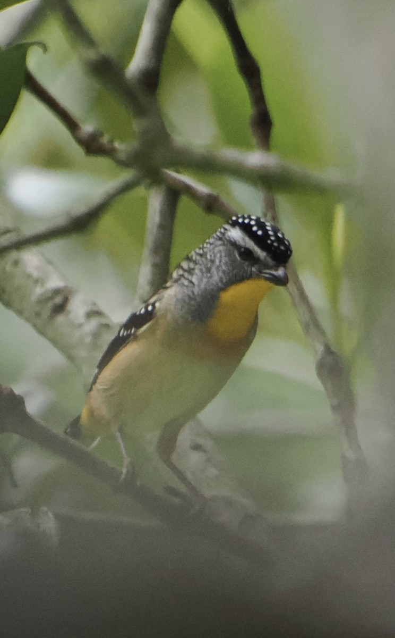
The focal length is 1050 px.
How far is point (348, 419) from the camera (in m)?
0.280
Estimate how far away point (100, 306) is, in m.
0.310
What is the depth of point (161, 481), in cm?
29.1
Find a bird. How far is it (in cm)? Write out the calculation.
Location: (185, 341)
Opposite edges: (86, 440), (273, 224)
Span in the image = sqrt((273 - 86)^2 + (440 - 224)^2) = 286 px
True span: about 8.0 cm
Distance = focal length * true span / span in the image = 1050 * 8.0 / 286 = 29.4 cm
